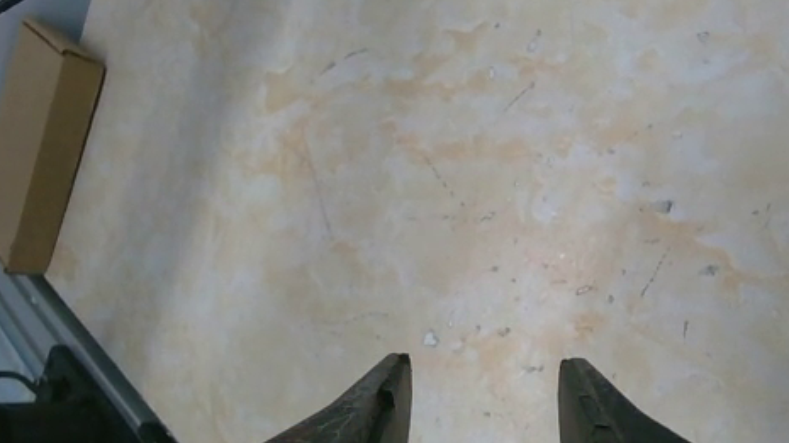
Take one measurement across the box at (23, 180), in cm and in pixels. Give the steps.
Real span ≈ 20.6 cm
Opposite edges: (0, 261), (65, 40)
Span in the image = √((65 - 0)² + (261 - 40)²) = 230 px
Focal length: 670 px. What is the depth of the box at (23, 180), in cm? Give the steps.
Depth = focal length × real span / span in the image = 670 × 20.6 / 230 = 60.0 cm
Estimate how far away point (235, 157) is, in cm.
43.5
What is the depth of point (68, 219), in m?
0.58
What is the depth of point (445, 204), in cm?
32.2
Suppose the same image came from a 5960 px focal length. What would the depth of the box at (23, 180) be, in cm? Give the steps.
Depth = focal length × real span / span in the image = 5960 × 20.6 / 230 = 533.8 cm
